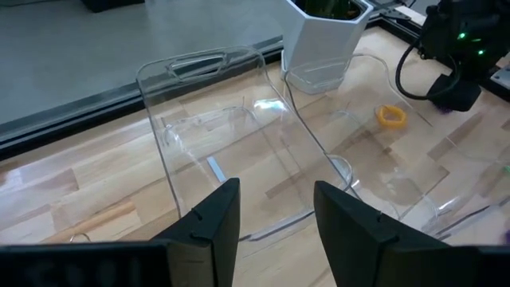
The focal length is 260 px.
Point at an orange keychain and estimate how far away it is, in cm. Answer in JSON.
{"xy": [386, 110], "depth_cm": 47.0}
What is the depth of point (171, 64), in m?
0.345
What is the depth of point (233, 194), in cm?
8.8
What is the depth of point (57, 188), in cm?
31.7
